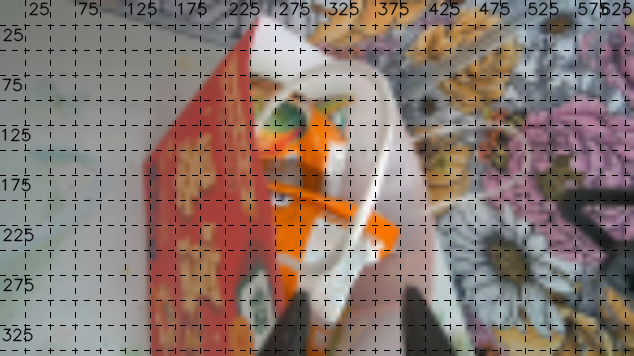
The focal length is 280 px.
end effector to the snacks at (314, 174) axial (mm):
153
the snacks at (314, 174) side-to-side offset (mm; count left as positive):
36
